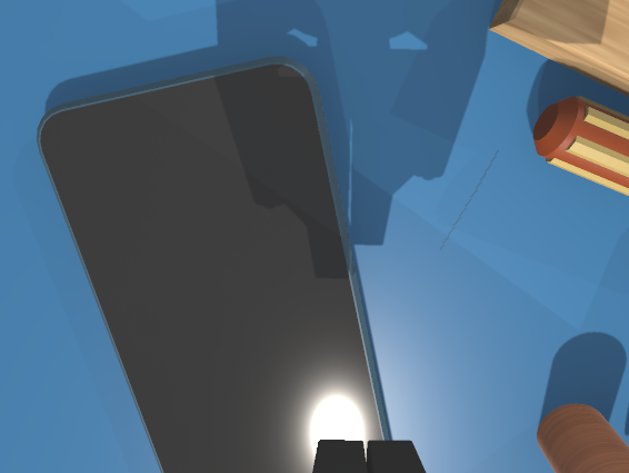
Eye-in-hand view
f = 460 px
### Please report the distance between the lens and the cylinder located at <592, 456>. In centimeters, please. Digits only.
13

### the phone located at <221, 272> vs the block located at <600, 23>, which is further away
phone

### In this picture, how far from the camera is the surface at <306, 201> (centimeters)? Digits only.
12

### From this vantage point, how far off is the surface at <345, 116> (centimeters)? Digits only.
12

### Compute the depth of the surface at <457, 193> in camera coordinates. In centimeters, please. Digits only.
13

### I want to know how far the surface at <466, 218> is from the camera. In centimeters, please. Digits only.
13

### How far from the camera would you say the surface at <571, 366> is (centimeters)? Digits only.
14

